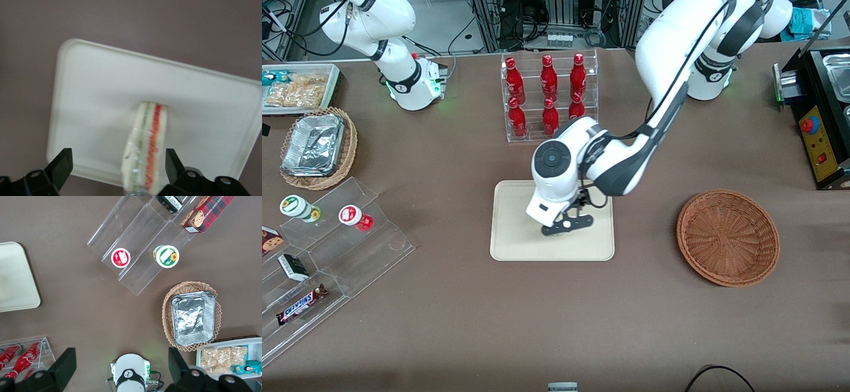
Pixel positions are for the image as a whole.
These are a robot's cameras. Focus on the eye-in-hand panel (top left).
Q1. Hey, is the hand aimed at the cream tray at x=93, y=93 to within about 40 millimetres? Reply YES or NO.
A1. NO

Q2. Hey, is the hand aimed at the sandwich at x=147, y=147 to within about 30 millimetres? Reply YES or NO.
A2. NO

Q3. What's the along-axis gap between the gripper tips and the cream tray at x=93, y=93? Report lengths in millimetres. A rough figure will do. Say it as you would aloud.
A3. One hundred forty millimetres

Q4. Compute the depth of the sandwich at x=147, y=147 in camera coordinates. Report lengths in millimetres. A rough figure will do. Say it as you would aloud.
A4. Two hundred forty millimetres

